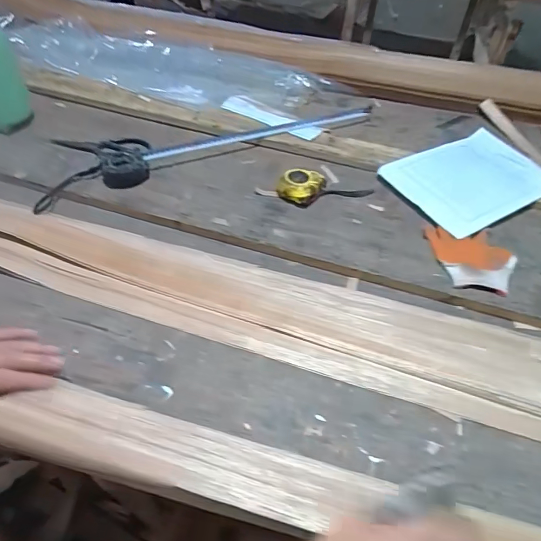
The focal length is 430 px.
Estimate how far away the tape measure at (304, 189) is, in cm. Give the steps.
Edge pixels: (275, 187), (325, 187)
Actual span ≈ 8.8 cm
Apparent span = 325 - 275 = 50 px
Depth = focal length * actual span / apparent span = 430 * 8.8 / 50 = 75.7 cm
